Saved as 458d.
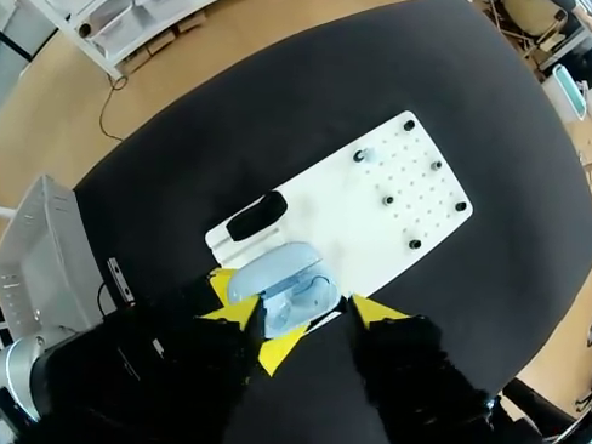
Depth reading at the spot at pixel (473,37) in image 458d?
289mm

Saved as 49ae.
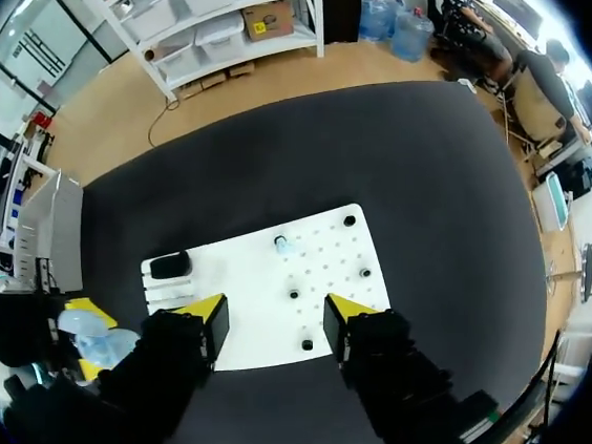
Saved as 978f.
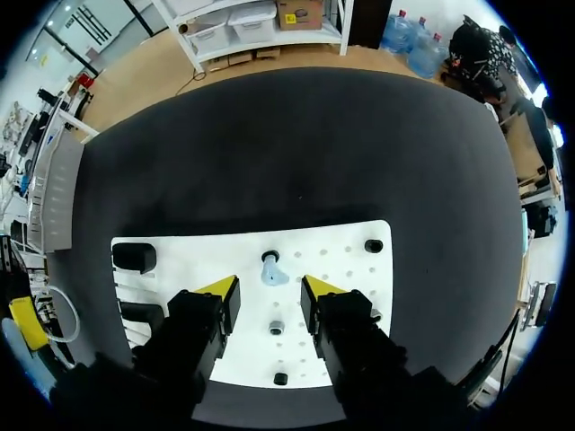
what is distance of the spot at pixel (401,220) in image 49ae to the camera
250mm

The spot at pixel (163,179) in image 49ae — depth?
288mm

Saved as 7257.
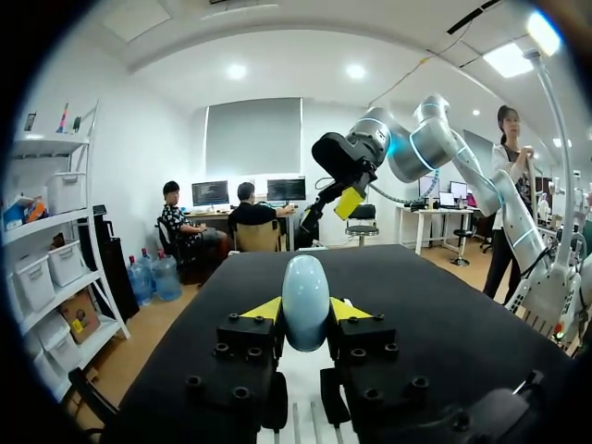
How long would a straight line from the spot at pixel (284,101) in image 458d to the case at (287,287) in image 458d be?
254mm

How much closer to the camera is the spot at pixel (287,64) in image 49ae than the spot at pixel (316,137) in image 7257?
1461mm

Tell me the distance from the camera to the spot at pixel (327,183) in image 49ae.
268mm

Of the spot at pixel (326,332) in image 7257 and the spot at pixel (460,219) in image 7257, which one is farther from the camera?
the spot at pixel (460,219) in image 7257

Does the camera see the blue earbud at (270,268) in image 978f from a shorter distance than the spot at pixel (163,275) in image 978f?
yep

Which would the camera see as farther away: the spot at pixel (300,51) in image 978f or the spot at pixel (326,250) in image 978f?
the spot at pixel (300,51) in image 978f

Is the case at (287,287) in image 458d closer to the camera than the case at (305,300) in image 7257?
nope

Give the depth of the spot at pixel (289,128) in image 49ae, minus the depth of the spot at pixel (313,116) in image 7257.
-2378mm

